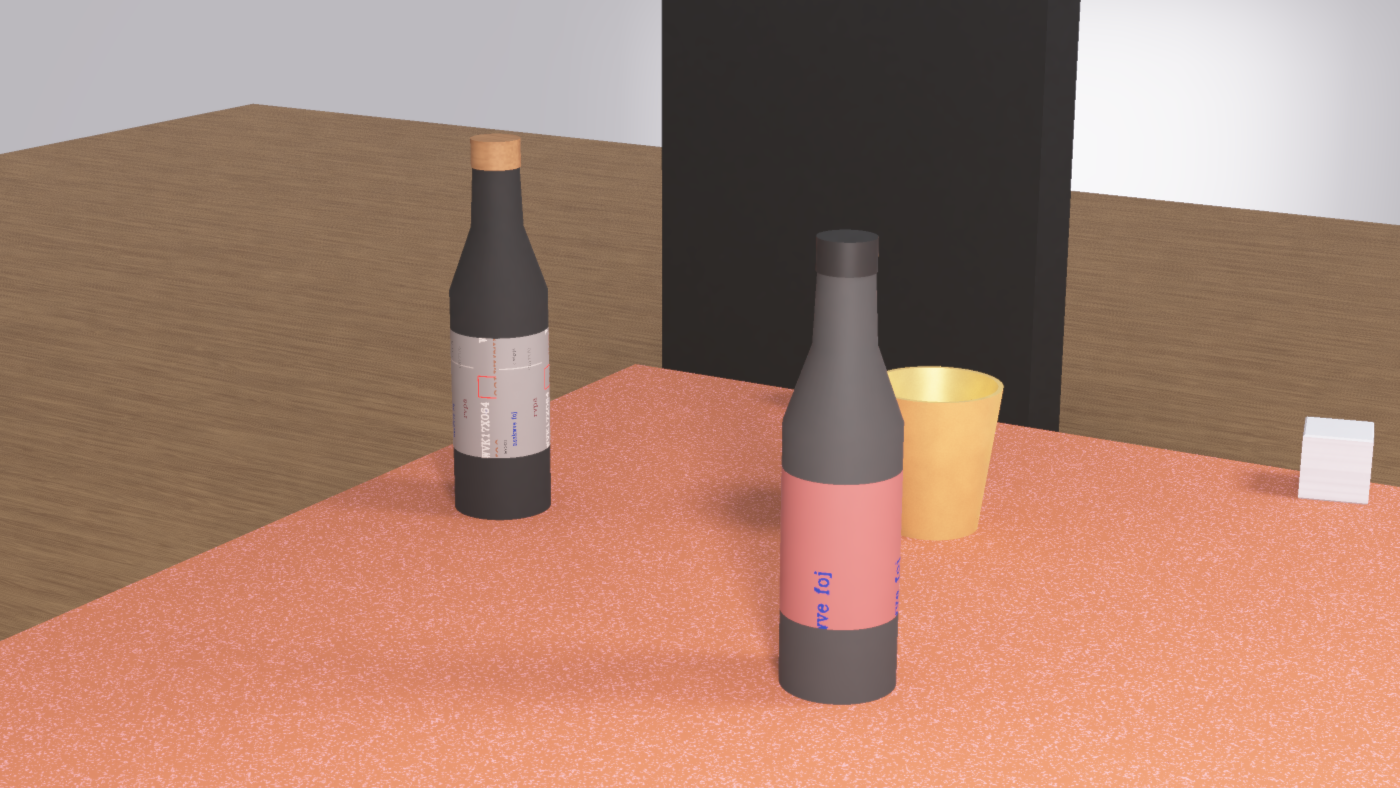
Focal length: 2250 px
Relative to the camera, the bottle at pixel (x=499, y=348) sits at a depth of 1.35 m.
Of the cup at pixel (x=945, y=447) and the spot at (x=835, y=571), the one in front from the camera's view is the spot at (x=835, y=571).
The block at pixel (x=1336, y=460) has a depth from the camera of 1.41 m.
Of the spot at (x=230, y=724) and the spot at (x=961, y=117), the one sitting further away is the spot at (x=961, y=117).
